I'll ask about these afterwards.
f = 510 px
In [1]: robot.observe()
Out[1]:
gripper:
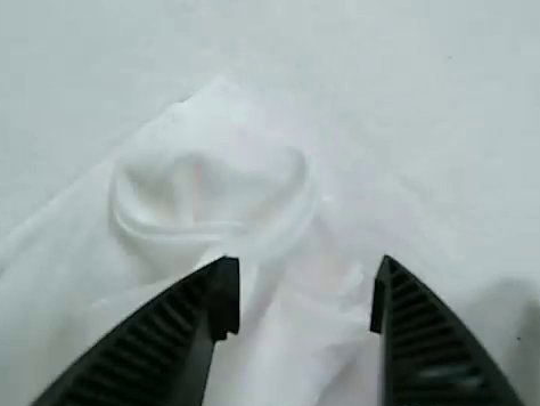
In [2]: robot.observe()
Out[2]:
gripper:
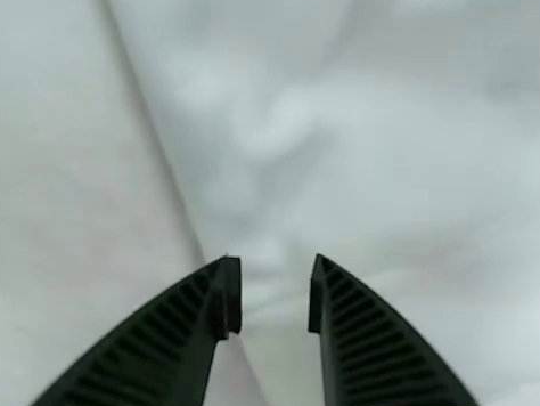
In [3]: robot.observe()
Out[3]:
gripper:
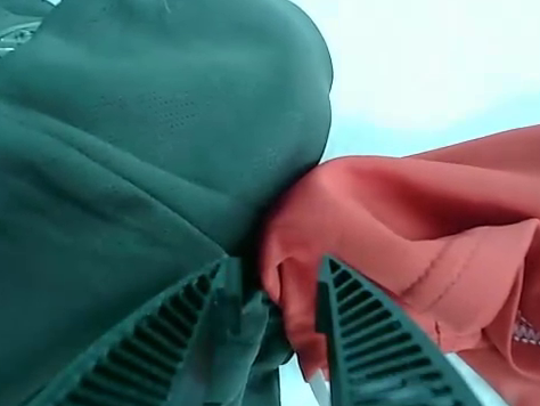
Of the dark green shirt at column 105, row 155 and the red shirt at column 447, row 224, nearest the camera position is the dark green shirt.
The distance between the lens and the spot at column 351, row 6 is 19.8 cm.
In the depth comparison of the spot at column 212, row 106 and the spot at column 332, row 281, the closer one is the spot at column 332, row 281.
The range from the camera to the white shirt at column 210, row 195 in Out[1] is 20.4 cm.
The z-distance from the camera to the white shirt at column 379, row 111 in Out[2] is 14.4 cm.
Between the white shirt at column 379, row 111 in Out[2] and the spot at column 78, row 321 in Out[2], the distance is 11.6 cm.
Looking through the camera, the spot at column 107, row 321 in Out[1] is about 19.4 cm away.
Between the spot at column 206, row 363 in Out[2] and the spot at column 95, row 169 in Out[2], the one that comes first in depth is the spot at column 206, row 363 in Out[2].
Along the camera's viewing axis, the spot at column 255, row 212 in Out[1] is 20.1 cm out.
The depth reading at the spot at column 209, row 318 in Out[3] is 11.2 cm.
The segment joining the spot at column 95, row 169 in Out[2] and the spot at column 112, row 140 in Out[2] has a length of 1.0 cm.
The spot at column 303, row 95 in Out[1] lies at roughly 21.2 cm from the camera.
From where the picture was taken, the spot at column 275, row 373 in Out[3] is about 17.5 cm away.
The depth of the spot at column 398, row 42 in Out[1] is 21.6 cm.
